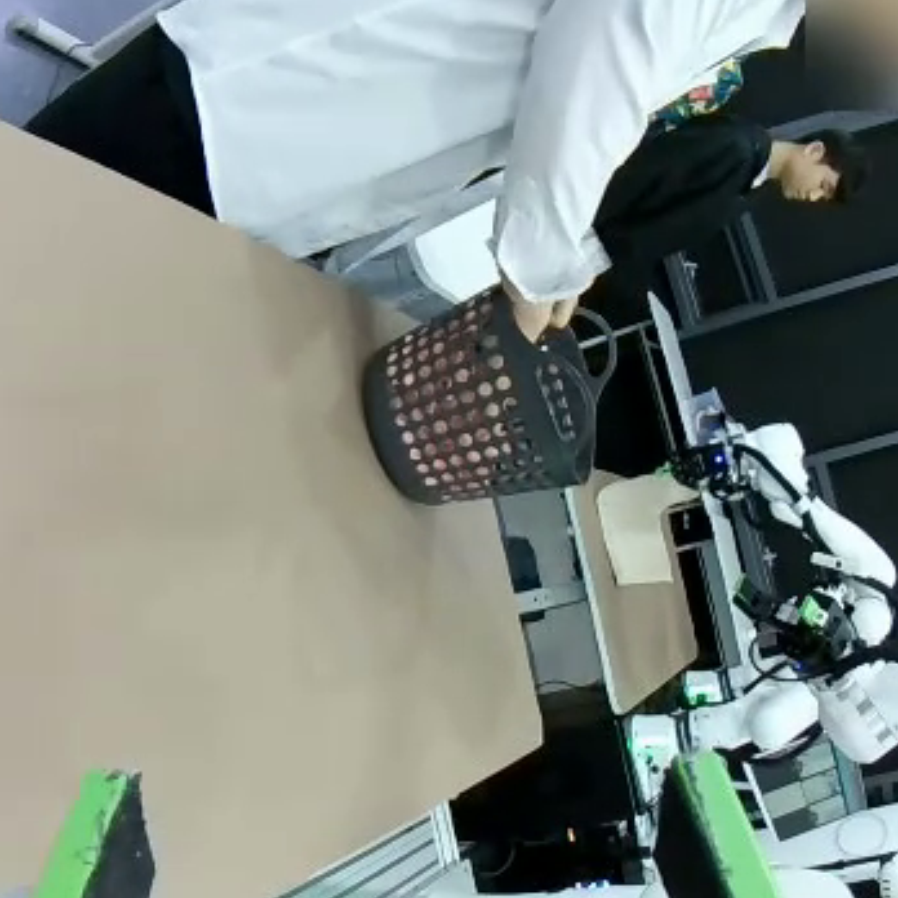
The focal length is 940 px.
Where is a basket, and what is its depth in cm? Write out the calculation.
Position in the image: (478, 406)
Edge pixels: (469, 299), (499, 495)
Size in the image = sqrt((499 - 469)^2 + (495 - 299)^2) = 198 px
Physical size ≈ 21.4 cm
Depth = focal length * physical size / size in the image = 940 * 21.4 / 198 = 101.6 cm
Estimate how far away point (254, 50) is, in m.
0.79
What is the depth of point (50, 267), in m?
0.63
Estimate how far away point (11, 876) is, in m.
0.48
